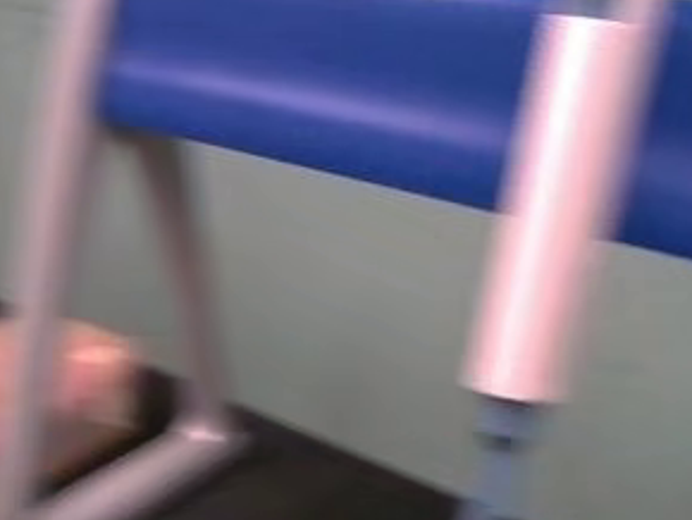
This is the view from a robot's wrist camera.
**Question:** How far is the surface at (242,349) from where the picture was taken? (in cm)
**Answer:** 94.6 cm

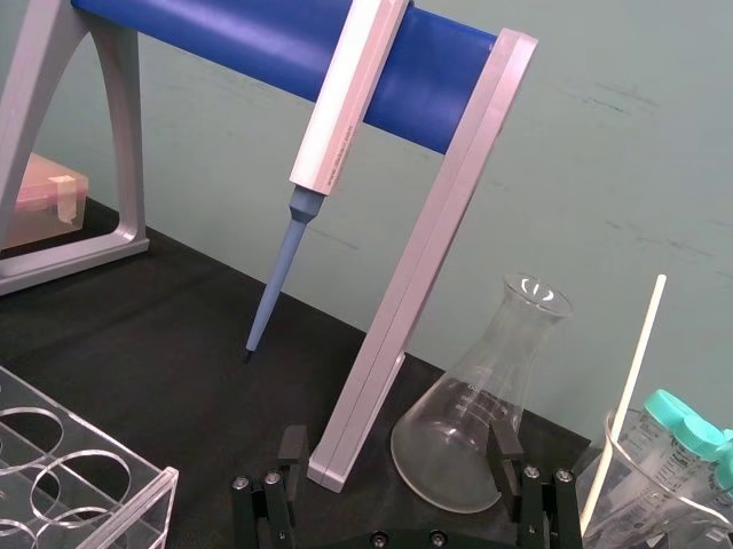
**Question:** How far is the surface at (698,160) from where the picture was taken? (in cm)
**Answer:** 51.8 cm

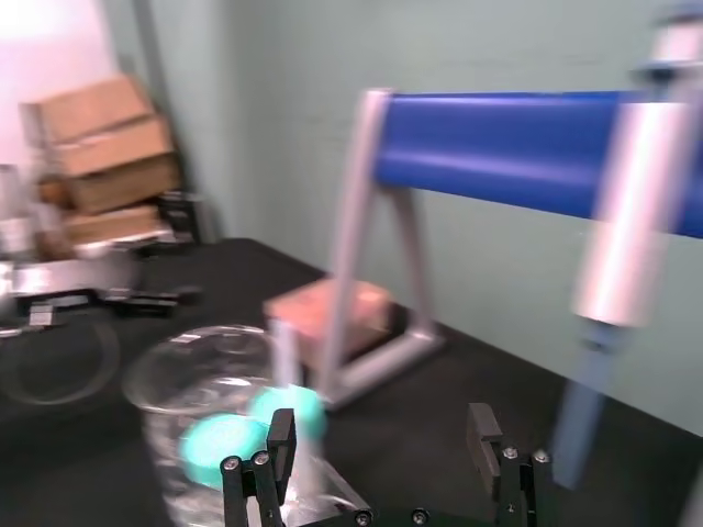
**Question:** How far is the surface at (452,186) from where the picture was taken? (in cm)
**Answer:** 30.0 cm

